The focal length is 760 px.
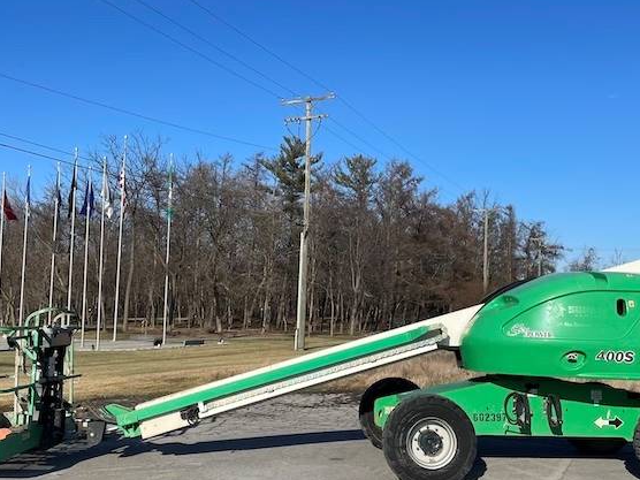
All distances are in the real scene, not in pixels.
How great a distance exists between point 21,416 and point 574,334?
19.6 feet

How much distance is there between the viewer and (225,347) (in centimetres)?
3908

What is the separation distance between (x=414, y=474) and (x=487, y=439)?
310cm

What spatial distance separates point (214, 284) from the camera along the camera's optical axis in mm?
62179

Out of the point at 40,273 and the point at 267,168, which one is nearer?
the point at 40,273

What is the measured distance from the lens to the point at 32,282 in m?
54.9

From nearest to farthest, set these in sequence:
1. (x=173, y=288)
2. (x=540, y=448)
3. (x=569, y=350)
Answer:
(x=569, y=350) < (x=540, y=448) < (x=173, y=288)

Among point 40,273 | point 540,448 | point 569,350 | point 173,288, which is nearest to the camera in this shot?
point 569,350

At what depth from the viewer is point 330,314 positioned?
72397 millimetres

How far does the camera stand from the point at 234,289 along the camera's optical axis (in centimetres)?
6412

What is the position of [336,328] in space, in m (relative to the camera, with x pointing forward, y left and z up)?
(70.92, -1.57, -8.35)

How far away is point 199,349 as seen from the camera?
120 feet

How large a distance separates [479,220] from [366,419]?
7044 centimetres

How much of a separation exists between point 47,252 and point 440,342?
166ft

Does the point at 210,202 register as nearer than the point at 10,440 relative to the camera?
No

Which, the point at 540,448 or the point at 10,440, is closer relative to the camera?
the point at 10,440

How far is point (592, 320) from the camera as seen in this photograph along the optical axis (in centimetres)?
722

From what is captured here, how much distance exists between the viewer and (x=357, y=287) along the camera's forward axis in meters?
64.1

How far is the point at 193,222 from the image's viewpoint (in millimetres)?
63768

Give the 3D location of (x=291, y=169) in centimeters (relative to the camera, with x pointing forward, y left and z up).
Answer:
(7085, 263, 655)

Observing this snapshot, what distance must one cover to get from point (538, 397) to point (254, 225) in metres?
56.6

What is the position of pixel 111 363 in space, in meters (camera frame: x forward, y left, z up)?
(25.48, 7.05, -4.16)

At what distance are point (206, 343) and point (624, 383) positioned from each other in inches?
1311
